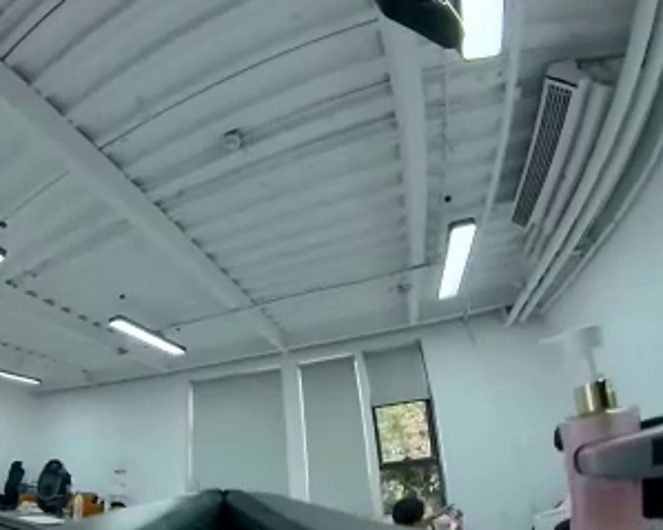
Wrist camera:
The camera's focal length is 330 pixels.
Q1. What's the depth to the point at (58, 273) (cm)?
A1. Roughly 239 cm.

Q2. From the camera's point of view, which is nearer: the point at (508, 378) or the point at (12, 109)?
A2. The point at (12, 109).

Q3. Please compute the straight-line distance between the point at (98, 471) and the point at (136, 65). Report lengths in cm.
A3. Roughly 573 cm.

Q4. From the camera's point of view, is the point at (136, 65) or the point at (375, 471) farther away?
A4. The point at (375, 471).

